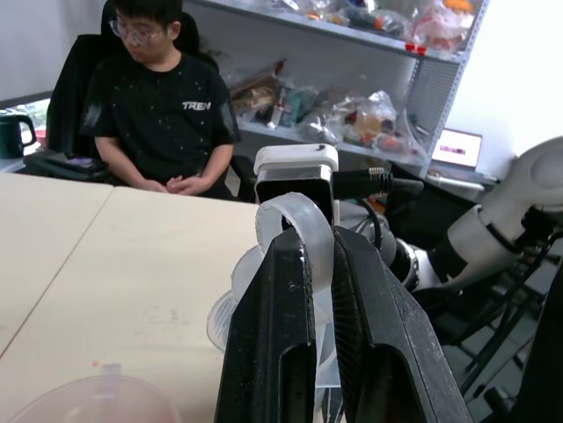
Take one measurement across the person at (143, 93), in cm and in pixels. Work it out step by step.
Physical span ~ 41.3 cm
Edges: (88, 88), (230, 102)
Span in pixels = sqrt((230 - 88)**2 + (102 - 88)**2) = 143 px
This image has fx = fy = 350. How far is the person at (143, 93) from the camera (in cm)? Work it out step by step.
Depth = focal length * physical span / span in pixels = 350 * 41.3 / 143 = 101.1 cm
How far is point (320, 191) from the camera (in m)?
0.172
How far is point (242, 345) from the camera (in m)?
0.062
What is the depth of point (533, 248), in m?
0.299
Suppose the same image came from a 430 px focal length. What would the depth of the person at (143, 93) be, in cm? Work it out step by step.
Depth = focal length * physical span / span in pixels = 430 * 41.3 / 143 = 124.2 cm
